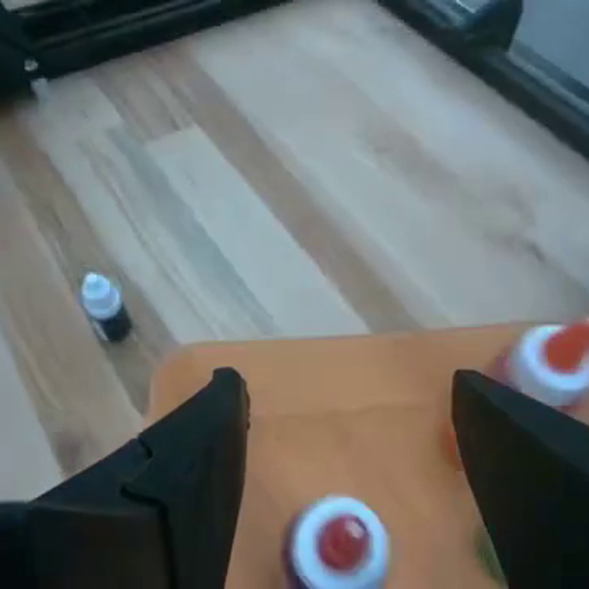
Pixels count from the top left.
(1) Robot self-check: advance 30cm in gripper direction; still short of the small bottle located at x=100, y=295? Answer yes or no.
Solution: No
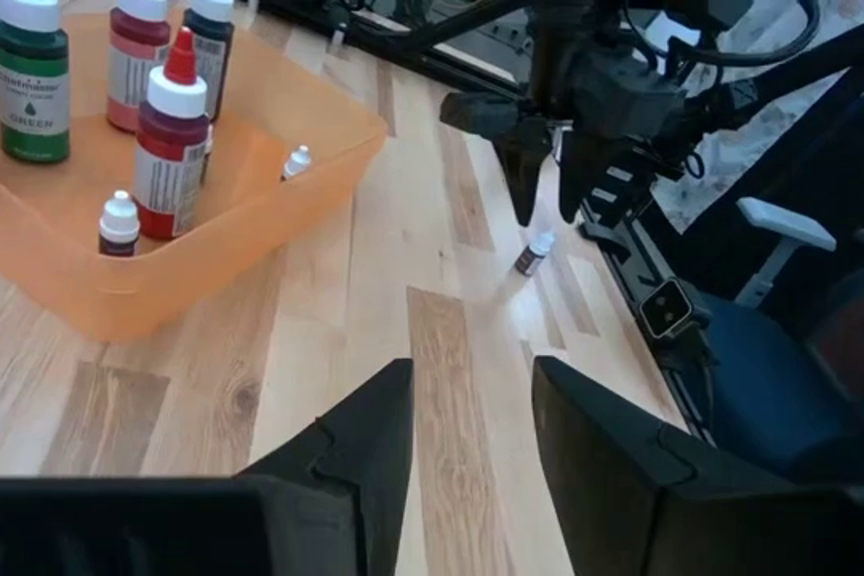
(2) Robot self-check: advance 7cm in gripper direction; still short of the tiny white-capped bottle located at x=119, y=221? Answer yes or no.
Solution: Yes
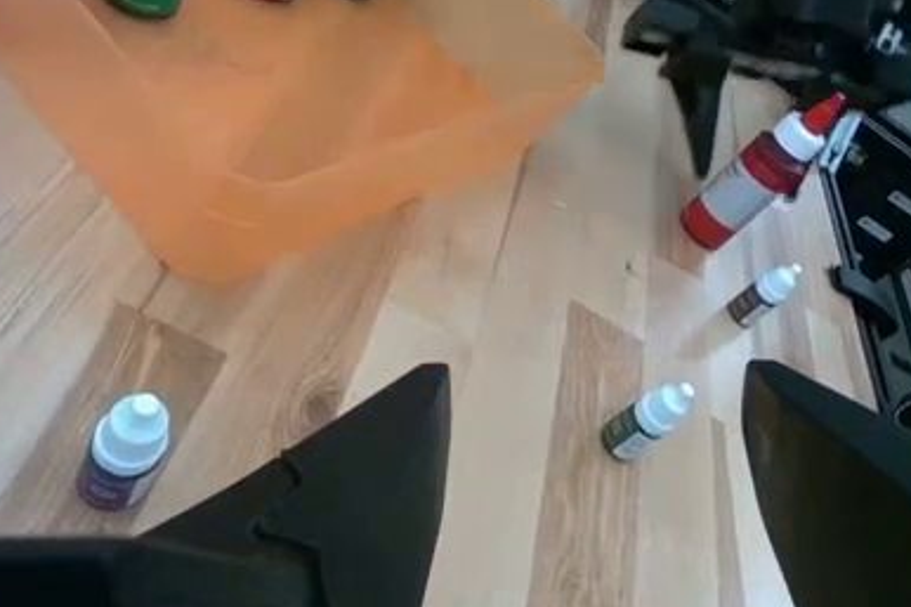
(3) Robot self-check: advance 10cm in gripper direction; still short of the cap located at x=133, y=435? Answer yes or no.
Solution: No
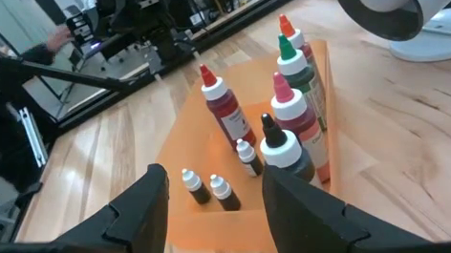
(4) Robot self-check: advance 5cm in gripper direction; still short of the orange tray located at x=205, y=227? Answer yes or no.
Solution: Yes
